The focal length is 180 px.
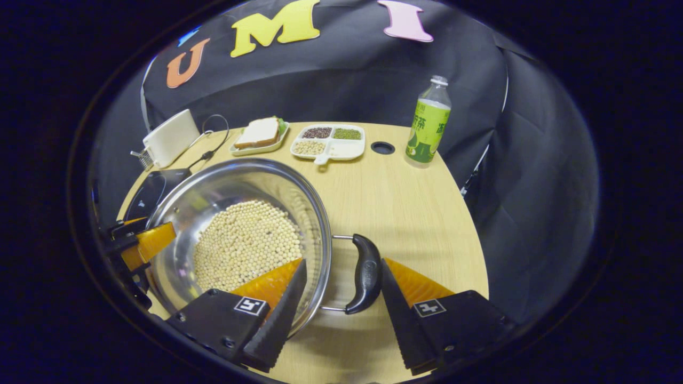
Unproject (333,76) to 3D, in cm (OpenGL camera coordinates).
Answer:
(-3.2, 46.3, -45.1)

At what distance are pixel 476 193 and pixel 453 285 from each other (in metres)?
0.765

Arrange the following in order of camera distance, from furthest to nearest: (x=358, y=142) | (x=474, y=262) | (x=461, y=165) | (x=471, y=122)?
(x=461, y=165) > (x=471, y=122) > (x=358, y=142) > (x=474, y=262)

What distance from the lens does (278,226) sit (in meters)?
0.216

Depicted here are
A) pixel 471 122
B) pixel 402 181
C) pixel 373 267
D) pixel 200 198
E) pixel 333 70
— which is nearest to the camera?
pixel 373 267

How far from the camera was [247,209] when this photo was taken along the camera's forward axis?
0.763 ft

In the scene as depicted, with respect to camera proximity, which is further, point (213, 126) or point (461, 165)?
point (461, 165)

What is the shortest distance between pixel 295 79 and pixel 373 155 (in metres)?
0.443

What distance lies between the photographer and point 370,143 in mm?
398

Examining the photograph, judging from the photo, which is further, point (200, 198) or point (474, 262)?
point (200, 198)

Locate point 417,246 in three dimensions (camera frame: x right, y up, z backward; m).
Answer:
(0.104, -0.080, -0.214)

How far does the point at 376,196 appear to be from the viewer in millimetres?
280

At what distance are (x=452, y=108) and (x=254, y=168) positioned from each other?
2.289ft

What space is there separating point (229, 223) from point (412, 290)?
9.94 inches

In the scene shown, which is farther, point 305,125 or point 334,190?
point 305,125

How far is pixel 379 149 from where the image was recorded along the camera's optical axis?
379 mm

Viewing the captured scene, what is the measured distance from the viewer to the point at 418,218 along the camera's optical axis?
24.6cm

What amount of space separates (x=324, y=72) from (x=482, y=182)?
878 mm

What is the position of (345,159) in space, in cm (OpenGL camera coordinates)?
(0.5, 8.2, -33.5)

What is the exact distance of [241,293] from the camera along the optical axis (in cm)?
7.6

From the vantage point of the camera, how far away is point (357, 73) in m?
0.438

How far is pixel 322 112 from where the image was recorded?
56.7 centimetres

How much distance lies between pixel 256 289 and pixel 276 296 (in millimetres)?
16
